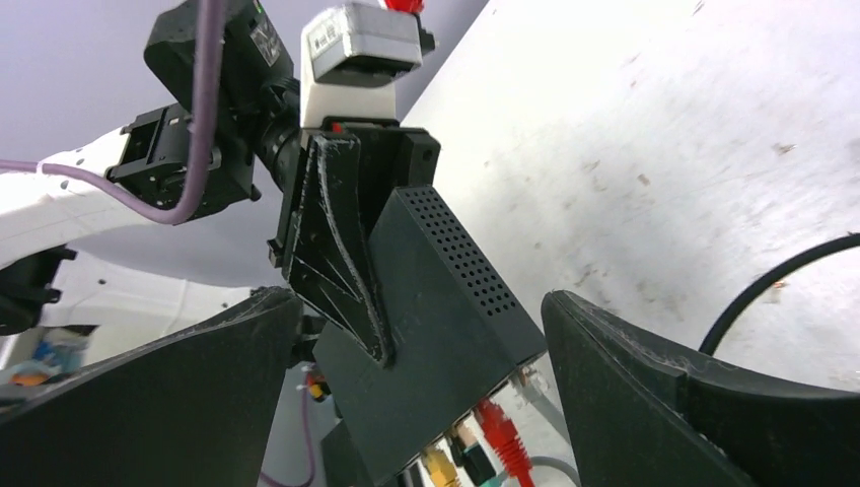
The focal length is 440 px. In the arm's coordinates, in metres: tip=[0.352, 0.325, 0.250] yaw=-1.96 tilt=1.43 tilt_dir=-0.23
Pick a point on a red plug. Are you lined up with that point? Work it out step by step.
Red plug: pixel (497, 425)
Going straight down, the gripper lands at: (520, 328)
Offset right in the picture ≈ -0.027 m
Offset up in the picture ≈ -0.035 m
Picture right, in the arm's axes = (cos(yaw), sin(yaw)) = (cos(-1.96), sin(-1.96)) = (-0.379, -0.925)
Picture up, in the arm's axes = (-sin(yaw), cos(yaw)) = (0.925, -0.379)
Move = offset right · picture right + offset up · picture up = -0.027 · (-0.379, -0.925) + (-0.035) · (0.925, -0.379) = (-0.022, 0.038) m
New position = tip + move = (0.352, 0.325) + (-0.022, 0.038) = (0.330, 0.363) m
Length of the move = √((-0.022)² + 0.038²) = 0.044 m
Lined up (within 0.02 m)? 0.044 ≥ 0.02, so no
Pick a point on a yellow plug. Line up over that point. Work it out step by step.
Yellow plug: pixel (437, 464)
Going straight down, the gripper lands at: (520, 328)
Offset right in the picture ≈ -0.079 m
Offset up in the picture ≈ -0.049 m
Picture right, in the arm's axes = (cos(yaw), sin(yaw)) = (cos(-1.96), sin(-1.96)) = (-0.379, -0.925)
Picture up, in the arm's axes = (-sin(yaw), cos(yaw)) = (0.925, -0.379)
Move = offset right · picture right + offset up · picture up = -0.079 · (-0.379, -0.925) + (-0.049) · (0.925, -0.379) = (-0.015, 0.092) m
New position = tip + move = (0.352, 0.325) + (-0.015, 0.092) = (0.337, 0.417) m
Length of the move = √((-0.015)² + 0.092²) = 0.093 m
Lined up before the move (within 0.02 m)? 0.093 ≥ 0.02, so no
